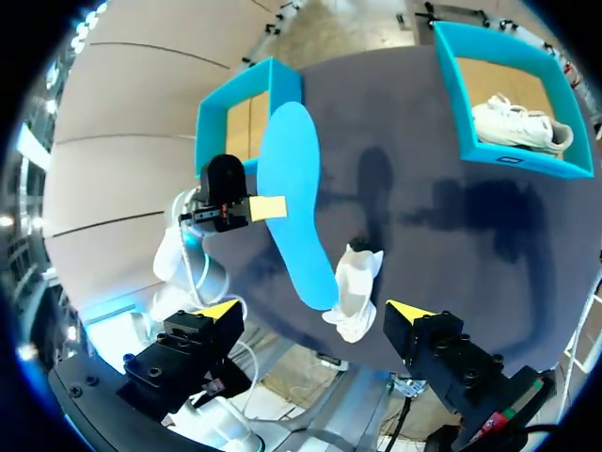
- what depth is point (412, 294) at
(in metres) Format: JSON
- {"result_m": 0.442}
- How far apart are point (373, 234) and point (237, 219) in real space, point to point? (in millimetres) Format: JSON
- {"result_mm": 332}
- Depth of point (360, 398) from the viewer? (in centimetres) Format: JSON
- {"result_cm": 63.0}
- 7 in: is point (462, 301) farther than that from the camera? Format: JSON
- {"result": true}
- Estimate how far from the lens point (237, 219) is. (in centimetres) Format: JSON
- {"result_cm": 25.3}
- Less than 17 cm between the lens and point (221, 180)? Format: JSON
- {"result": false}
